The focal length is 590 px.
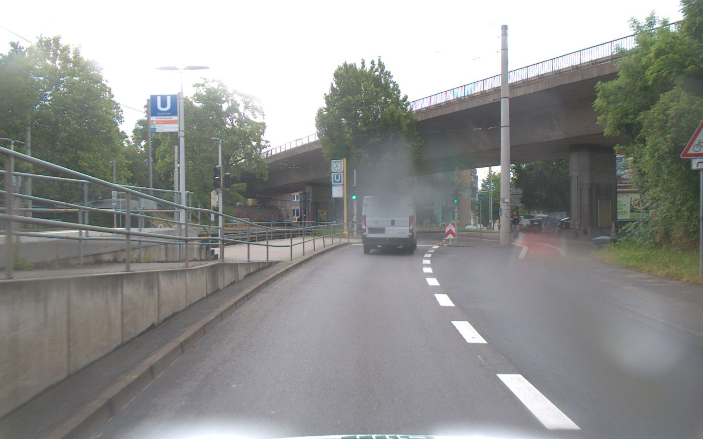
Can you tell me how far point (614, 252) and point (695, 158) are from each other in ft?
20.0

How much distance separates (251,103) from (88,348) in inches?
2684

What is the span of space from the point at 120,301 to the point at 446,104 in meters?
41.9

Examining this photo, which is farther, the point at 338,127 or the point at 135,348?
the point at 338,127

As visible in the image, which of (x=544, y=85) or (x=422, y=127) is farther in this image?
(x=422, y=127)

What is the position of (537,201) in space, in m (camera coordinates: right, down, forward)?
(19.18, -1.53, 62.84)

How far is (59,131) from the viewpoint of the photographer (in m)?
48.0

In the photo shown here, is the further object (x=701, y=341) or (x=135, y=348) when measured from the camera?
(x=701, y=341)

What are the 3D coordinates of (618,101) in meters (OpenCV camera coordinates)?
(9.10, -3.81, 20.57)

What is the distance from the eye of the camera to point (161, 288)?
23.8ft

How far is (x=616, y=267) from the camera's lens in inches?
620

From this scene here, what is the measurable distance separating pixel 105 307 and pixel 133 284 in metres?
0.74

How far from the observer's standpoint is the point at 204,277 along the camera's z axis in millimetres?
9378

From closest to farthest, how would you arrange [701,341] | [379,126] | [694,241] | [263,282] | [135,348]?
1. [135,348]
2. [701,341]
3. [263,282]
4. [694,241]
5. [379,126]

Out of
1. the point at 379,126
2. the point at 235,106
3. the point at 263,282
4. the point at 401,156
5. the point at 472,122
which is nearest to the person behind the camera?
the point at 263,282

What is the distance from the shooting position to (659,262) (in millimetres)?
14956

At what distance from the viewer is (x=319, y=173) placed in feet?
252

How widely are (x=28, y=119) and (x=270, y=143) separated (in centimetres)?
3132

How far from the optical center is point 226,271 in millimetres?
10842

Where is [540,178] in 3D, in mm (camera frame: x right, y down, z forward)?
(19196, -3765, 61836)

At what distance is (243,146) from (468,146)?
1060 inches

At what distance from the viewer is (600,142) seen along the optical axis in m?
41.9

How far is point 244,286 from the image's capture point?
37.2 feet
